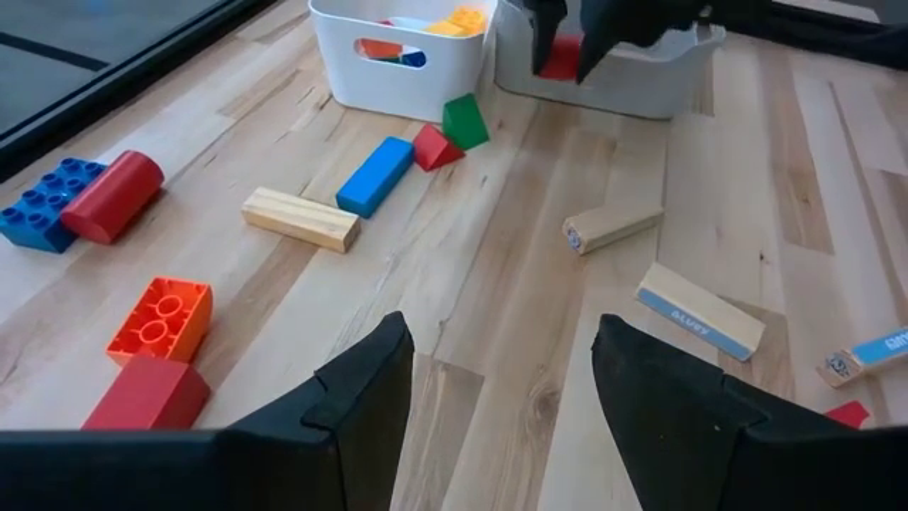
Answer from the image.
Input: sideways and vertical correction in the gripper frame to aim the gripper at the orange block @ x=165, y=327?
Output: 6.5 in left and 2.4 in down
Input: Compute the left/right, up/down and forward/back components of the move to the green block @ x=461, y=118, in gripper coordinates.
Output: 0.3 in left, 1.4 in up and 11.8 in forward
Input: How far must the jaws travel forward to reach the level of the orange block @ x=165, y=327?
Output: ~4.6 in
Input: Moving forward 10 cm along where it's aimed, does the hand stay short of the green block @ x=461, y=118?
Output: Yep
